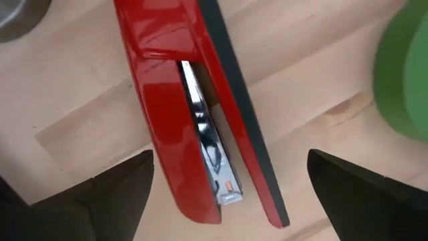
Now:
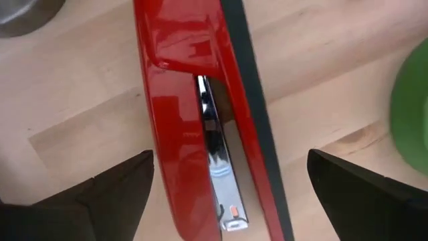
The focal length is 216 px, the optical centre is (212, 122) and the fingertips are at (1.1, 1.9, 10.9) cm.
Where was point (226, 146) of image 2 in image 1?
[216, 130]
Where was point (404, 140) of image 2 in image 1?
[389, 110]
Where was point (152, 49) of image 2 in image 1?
[135, 41]
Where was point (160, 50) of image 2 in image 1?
[142, 41]
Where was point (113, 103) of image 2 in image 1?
[108, 95]
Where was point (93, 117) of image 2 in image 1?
[91, 110]
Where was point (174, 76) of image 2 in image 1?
[158, 64]
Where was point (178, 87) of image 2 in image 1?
[163, 74]
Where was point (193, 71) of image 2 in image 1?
[175, 57]
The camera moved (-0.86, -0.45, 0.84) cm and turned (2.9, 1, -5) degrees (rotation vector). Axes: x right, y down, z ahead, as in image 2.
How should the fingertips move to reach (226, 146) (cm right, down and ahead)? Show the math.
Match in image 1: (216, 130)
Lens distortion: small
Without the rotation = (216, 130) rotated by (-2.9, -1, 5) degrees = (211, 141)
Disparity in x = 211 − 226 = -15 px
Pixels from centre = 211 − 212 = -1 px
Depth = (focal length × move right − pixels from centre × move ahead) / disparity = (216 × (-0.86) − (-1) × 0.84) / (-15) = (-185.76 − (-0.84)) / (-15) = -184.92 / (-15) = 12.3 cm
Right of the camera = (x − centre x) × depth / focal length = (226 − 212) × 12.3 / 216 = 0.8 cm
Down from the camera = (y − centre y) × depth / focal length = (146 − 122) × 12.3 / 216 = 1.4 cm
Offset = (right, down, depth) − fingertips = (0.8, 1.4, 12.3) − (1.1, 1.9, 10.9) = (-0.3, -0.5, 1.4) cm
Between the fingers? maybe
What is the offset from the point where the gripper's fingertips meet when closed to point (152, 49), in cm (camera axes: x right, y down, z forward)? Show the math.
Match in image 1: (135, 41)
Lens distortion: small
Without the rotation = (135, 41) rotated by (-2.9, -1, 5) degrees = (139, 46)
Disparity in x = 139 − 152 = -13 px
Pixels from centre = 139 − 212 = -73 px
Depth = (focal length × move right − pixels from centre × move ahead) / disparity = (216 × (-0.86) − (-73) × 0.84) / (-13) = (-185.76 − (-61.32)) / (-13) = -124.44 / (-13) = 9.6 cm
Right of the camera = (x − centre x) × depth / focal length = (152 − 212) × 9.6 / 216 = -2.7 cm
Down from the camera = (y − centre y) × depth / focal length = (49 − 122) × 9.6 / 216 = -3.2 cm
Offset = (right, down, depth) − fingertips = (-2.7, -3.2, 9.6) − (1.1, 1.9, 10.9) = (-3.8, -5.1, -1.3) cm
Between the fingers? no
